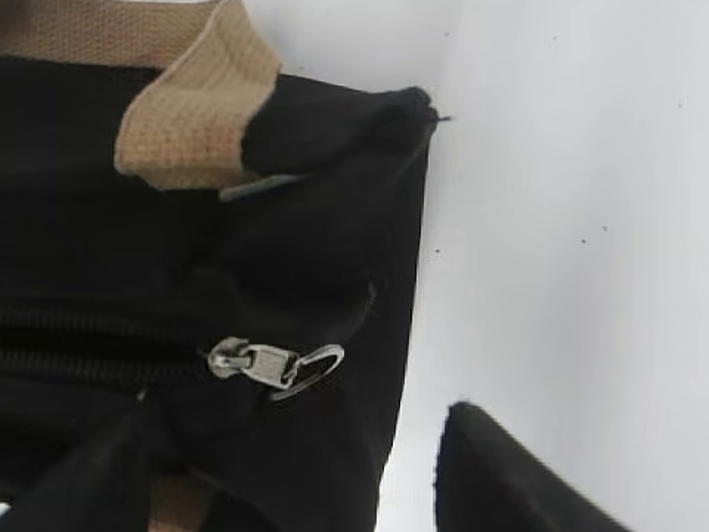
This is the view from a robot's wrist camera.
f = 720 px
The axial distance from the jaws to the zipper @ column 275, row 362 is 4 cm.
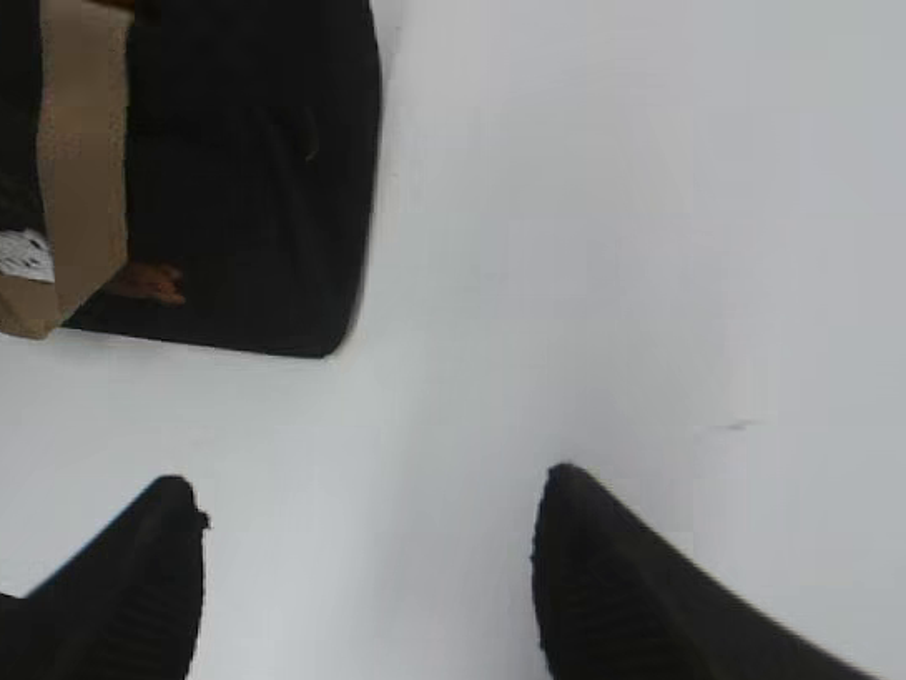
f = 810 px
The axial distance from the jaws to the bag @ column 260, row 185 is 18 cm.
